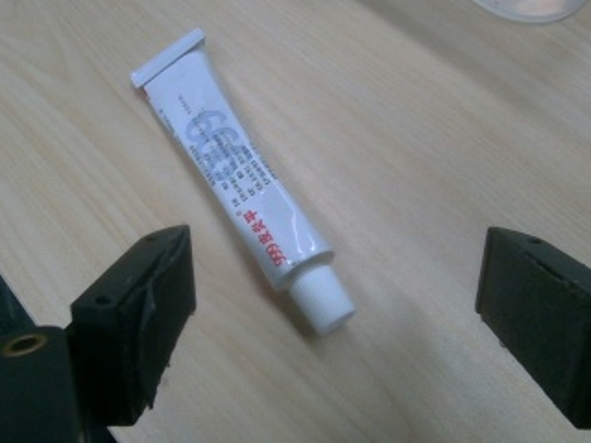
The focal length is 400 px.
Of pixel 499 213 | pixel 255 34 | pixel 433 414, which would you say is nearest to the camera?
pixel 433 414

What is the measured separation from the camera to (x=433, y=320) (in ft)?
0.425

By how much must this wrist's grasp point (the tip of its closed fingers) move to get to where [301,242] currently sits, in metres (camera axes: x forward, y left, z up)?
(0.006, 0.008, 0.000)

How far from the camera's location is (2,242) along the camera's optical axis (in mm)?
142

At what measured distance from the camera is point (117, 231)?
142 mm

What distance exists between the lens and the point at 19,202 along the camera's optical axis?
0.147 meters

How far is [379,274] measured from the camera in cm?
13.5

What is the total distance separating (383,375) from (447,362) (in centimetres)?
2.1

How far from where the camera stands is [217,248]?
0.139 meters

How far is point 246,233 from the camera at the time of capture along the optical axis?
12.6 cm

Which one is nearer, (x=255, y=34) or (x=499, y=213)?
(x=499, y=213)

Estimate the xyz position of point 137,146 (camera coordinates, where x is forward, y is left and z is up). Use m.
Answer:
(0.155, 0.061, 0.029)

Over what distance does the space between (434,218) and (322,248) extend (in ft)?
0.158

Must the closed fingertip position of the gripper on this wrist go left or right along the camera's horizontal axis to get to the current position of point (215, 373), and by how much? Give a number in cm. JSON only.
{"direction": "left", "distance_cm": 3.5}

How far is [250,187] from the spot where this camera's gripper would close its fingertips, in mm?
34

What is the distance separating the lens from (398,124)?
0.156 m

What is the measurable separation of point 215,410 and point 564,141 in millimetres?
157

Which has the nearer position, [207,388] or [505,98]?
[207,388]

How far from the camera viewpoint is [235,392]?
4.81 inches

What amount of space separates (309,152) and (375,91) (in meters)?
0.039

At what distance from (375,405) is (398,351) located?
1.7 centimetres

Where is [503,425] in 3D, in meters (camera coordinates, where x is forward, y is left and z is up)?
(0.118, -0.062, -0.061)

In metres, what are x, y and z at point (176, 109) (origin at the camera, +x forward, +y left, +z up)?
(0.151, 0.045, 0.042)

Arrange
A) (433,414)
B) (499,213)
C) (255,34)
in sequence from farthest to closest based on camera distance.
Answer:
(255,34) > (499,213) > (433,414)

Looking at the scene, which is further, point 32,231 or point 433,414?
point 32,231

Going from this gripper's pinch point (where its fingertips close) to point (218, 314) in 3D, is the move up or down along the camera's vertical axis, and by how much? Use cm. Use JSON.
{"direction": "down", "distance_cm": 2.4}

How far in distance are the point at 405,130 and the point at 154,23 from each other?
0.395ft
